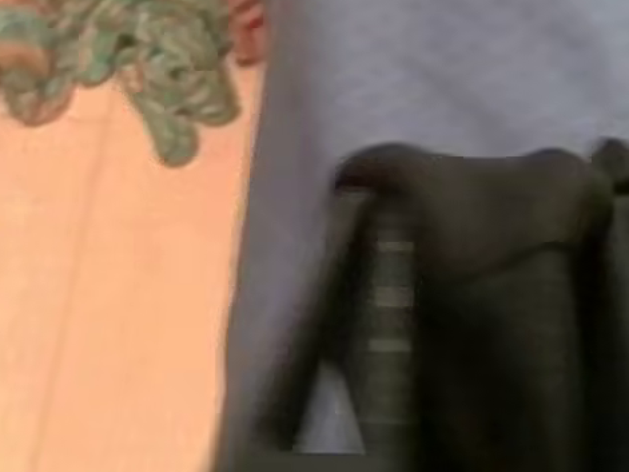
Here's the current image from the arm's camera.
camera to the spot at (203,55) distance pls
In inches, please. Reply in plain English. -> Measured from the camera, the spot at (203,55) is 38.8 inches away.
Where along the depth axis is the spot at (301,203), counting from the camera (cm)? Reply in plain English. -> In camera coordinates, the spot at (301,203) has a depth of 25.3 centimeters.
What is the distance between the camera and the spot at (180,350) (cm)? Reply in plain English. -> Looking through the camera, the spot at (180,350) is about 87.7 centimeters away.
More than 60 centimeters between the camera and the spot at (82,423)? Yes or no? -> yes
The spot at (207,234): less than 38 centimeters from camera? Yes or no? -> no
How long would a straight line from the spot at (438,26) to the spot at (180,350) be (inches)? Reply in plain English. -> Going straight from the spot at (438,26) to the spot at (180,350) covers 27.0 inches.
